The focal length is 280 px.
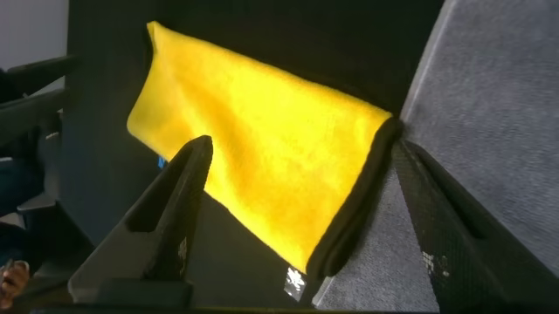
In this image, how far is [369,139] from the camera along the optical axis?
0.599 ft

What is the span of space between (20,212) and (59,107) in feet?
3.557

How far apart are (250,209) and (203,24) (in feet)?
0.688

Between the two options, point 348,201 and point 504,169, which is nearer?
point 504,169

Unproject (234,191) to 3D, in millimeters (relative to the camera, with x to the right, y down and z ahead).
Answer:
(-39, 28, 256)

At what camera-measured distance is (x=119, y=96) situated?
423mm

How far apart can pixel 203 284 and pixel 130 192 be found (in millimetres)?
186

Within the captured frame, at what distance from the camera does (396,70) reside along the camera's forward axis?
0.635ft

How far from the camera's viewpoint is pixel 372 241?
20.2cm

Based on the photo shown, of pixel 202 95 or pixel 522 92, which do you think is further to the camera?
pixel 202 95

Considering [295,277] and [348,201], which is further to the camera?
[295,277]

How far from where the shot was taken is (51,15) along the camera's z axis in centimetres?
52.7

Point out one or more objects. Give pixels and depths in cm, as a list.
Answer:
- grey towel [498,113]: 15.7 cm
- yellow towel [261,149]: 24.6 cm

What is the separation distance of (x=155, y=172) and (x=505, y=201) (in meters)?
0.365

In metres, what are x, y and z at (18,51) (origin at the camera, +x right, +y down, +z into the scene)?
(-0.471, -0.197, 0.511)

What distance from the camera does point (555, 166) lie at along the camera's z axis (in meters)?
0.144

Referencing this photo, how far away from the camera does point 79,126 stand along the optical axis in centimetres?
51.5

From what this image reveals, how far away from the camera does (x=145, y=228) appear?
3.20 inches
